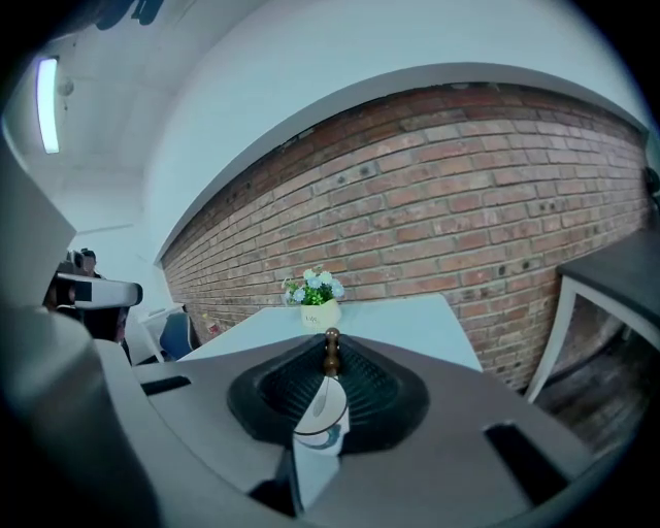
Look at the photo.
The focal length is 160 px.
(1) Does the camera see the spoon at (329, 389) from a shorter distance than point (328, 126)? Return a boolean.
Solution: true
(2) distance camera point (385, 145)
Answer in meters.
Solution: About 0.415 m from the camera.
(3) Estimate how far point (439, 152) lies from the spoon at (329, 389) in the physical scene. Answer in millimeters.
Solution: Best guess: 666 mm.
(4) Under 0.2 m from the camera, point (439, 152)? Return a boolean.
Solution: false
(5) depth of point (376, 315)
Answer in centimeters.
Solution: 44.3 cm.
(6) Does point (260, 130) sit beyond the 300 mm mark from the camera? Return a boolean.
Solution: true
